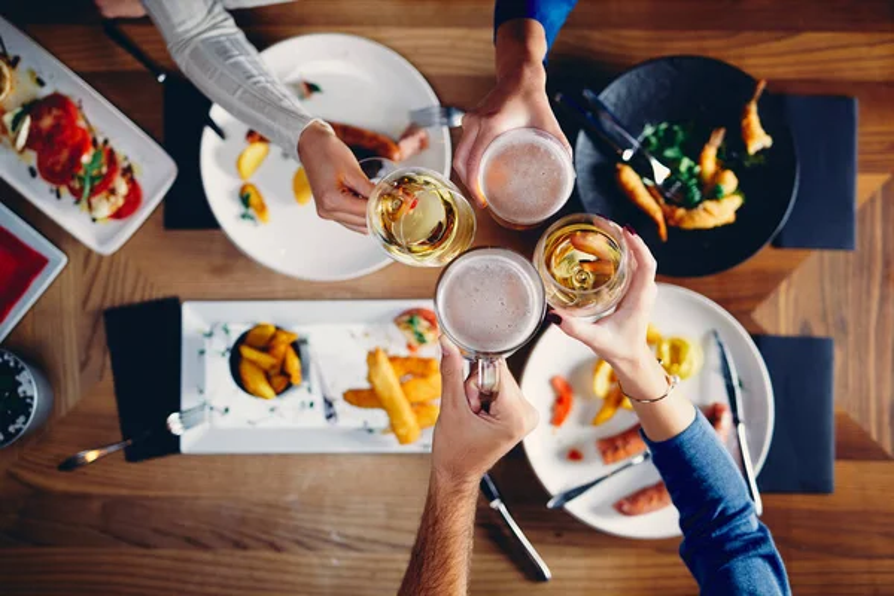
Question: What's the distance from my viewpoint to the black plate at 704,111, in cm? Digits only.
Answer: 100.6

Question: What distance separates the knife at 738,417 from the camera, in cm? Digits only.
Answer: 100.3

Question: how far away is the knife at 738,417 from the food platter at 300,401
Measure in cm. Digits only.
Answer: 48.9

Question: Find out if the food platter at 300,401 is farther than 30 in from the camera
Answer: Yes

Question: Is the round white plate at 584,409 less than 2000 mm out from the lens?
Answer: Yes

